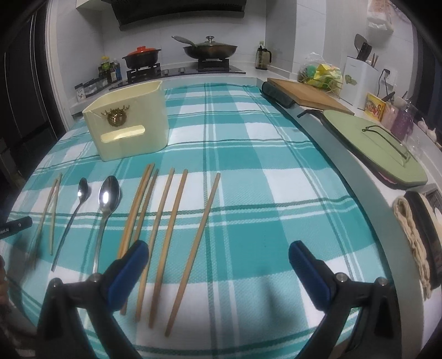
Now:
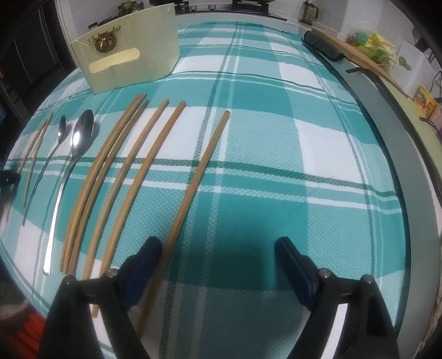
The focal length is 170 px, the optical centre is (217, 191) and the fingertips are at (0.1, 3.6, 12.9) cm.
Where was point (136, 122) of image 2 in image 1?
[154, 186]
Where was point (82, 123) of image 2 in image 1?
[108, 186]
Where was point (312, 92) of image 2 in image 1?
[273, 143]
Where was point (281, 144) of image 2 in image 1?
[257, 188]
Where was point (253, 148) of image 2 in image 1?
[240, 195]
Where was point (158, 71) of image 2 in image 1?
[158, 144]
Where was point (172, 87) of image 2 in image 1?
[173, 157]
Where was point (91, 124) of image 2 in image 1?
[117, 188]
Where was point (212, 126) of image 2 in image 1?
[210, 184]
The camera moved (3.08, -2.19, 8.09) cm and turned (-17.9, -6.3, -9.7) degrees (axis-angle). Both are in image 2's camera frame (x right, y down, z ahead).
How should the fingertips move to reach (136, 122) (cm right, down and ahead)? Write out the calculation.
Same point in image 1: (154, 186)
Lens distortion: too large to triangulate
Depth by eye ≈ 16.9 cm
Right of the camera ≈ -9.4 cm
Down from the camera ≈ -7.9 cm
Offset = (right, down, depth) − fingertips = (-9.4, -7.9, 16.9) − (0.1, 3.6, 12.9) = (-9.5, -11.5, 4.0) cm
Would closing now pinch that exact spot? no
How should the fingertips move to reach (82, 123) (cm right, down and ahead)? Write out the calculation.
Same point in image 1: (108, 186)
Lens distortion: too large to triangulate
Depth by eye ≈ 14.5 cm
Right of the camera ≈ -16.5 cm
Down from the camera ≈ -8.2 cm
Offset = (right, down, depth) − fingertips = (-16.5, -8.2, 14.5) − (0.1, 3.6, 12.9) = (-16.6, -11.8, 1.6) cm
Would closing now pinch that exact spot? no
